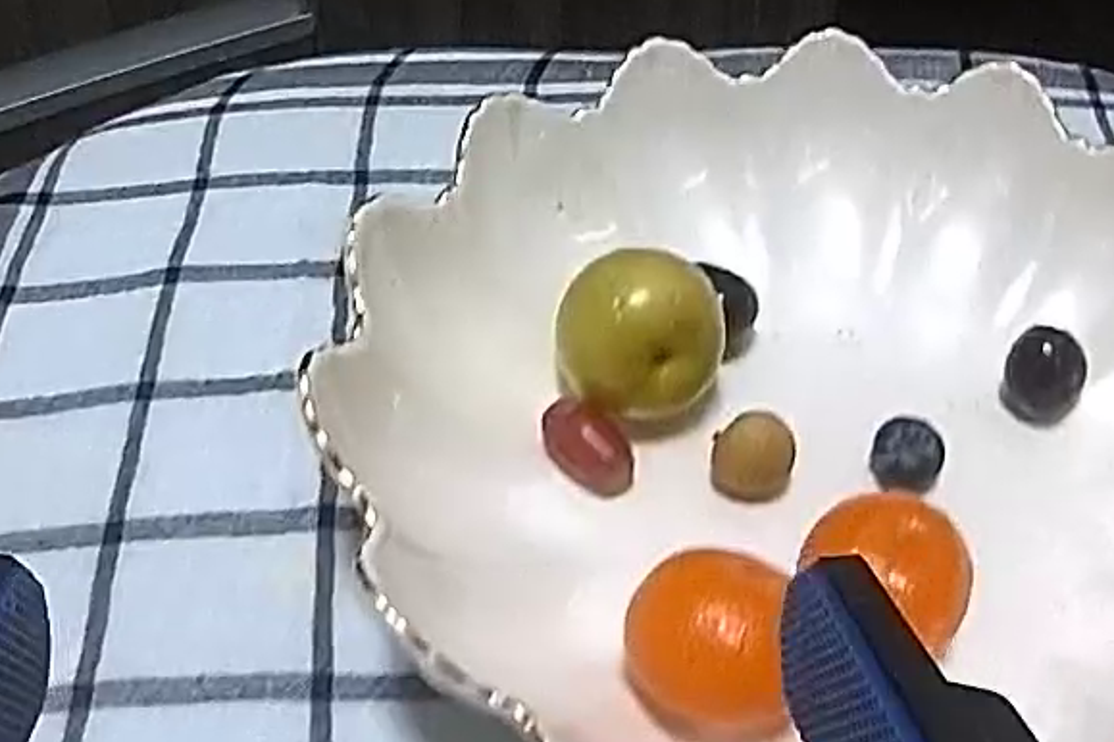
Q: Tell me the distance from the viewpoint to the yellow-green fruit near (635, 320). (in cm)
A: 31.4 cm
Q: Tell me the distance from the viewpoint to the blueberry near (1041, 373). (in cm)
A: 31.7 cm
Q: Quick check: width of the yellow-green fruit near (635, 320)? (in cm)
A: 4.7 cm
